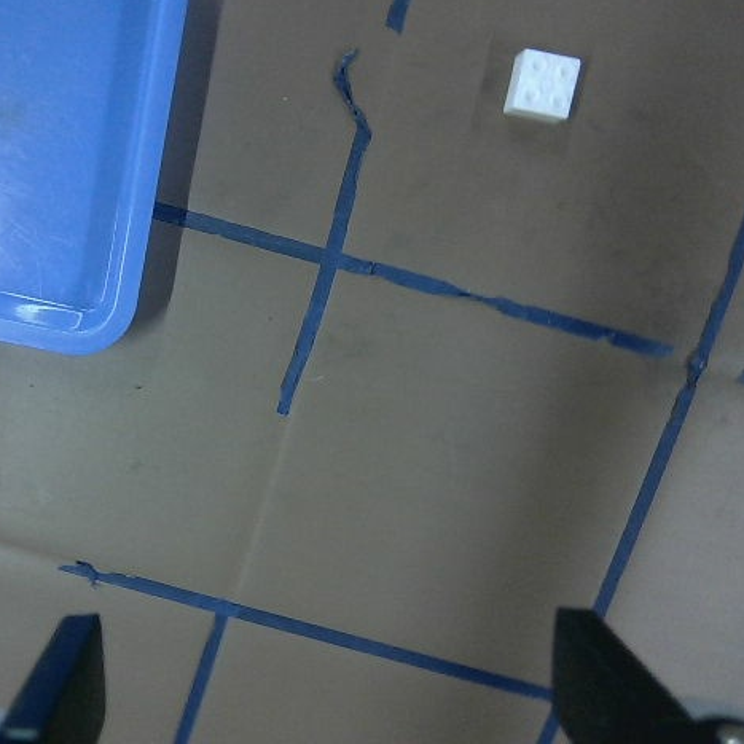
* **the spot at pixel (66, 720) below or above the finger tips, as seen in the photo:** Below
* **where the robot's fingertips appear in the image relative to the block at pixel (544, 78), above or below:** Below
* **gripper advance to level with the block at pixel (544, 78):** 269 millimetres
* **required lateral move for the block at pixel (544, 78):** Right
